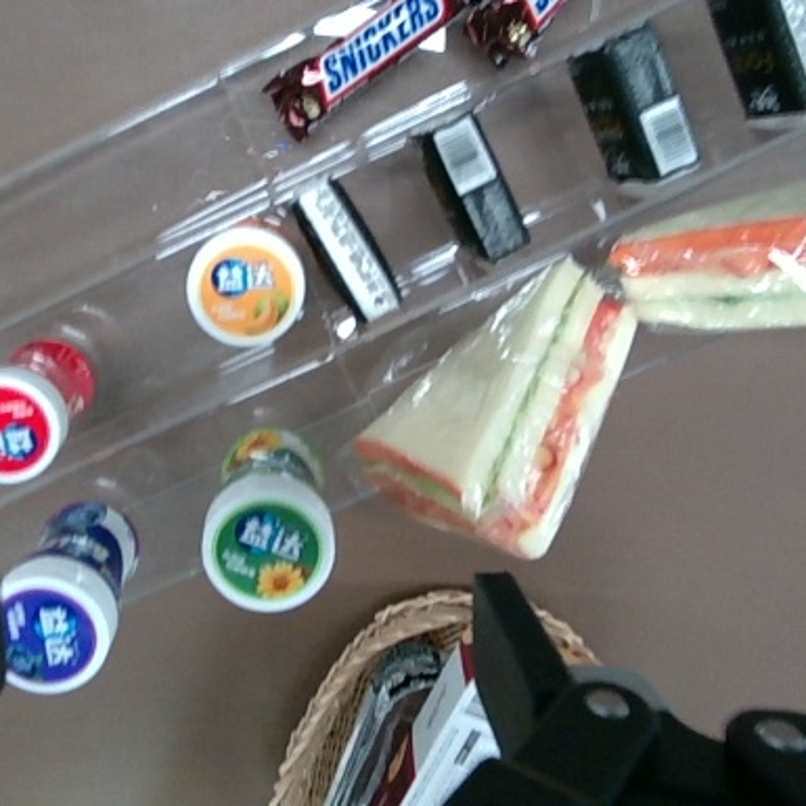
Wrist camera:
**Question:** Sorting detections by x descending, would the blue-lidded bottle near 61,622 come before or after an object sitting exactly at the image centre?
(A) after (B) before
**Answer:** A

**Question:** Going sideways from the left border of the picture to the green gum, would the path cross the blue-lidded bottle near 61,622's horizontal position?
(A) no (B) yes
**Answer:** B

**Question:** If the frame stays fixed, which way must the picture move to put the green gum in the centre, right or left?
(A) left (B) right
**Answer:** B

